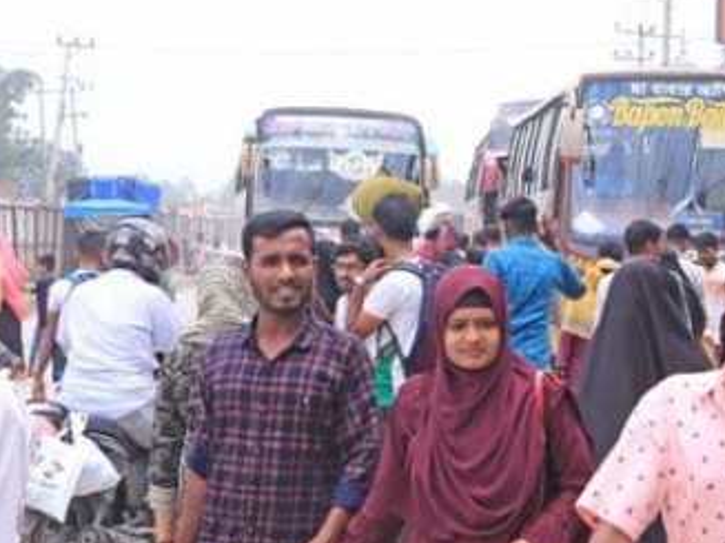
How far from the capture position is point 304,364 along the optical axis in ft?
18.2

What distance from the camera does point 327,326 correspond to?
18.7 feet

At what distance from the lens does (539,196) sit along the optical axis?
23.2 meters

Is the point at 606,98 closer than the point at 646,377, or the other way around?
the point at 646,377

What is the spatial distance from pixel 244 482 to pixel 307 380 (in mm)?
297

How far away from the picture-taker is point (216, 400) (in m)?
5.57

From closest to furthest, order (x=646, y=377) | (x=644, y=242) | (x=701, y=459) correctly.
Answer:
(x=701, y=459)
(x=646, y=377)
(x=644, y=242)

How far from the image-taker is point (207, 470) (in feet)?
18.3

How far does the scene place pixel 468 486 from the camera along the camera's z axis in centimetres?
499

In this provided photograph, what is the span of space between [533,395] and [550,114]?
1836cm

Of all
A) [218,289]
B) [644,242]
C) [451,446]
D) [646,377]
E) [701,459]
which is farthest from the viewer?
[644,242]

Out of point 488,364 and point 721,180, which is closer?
point 488,364

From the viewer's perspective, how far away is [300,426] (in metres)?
5.50

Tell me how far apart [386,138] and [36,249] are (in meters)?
33.2

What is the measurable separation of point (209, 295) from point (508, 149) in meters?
22.8

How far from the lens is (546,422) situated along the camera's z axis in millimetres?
5057

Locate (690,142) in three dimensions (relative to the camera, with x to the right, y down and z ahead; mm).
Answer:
(3073, -1206, 20677)

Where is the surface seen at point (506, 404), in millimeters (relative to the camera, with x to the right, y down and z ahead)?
(328, 303, 5024)

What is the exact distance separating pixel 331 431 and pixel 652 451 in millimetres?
1377

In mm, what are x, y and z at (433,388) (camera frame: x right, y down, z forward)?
(164, 272, 5120)

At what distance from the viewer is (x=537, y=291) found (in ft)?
36.4

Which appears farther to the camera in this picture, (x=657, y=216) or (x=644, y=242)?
(x=657, y=216)

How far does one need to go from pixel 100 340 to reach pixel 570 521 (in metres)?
5.29
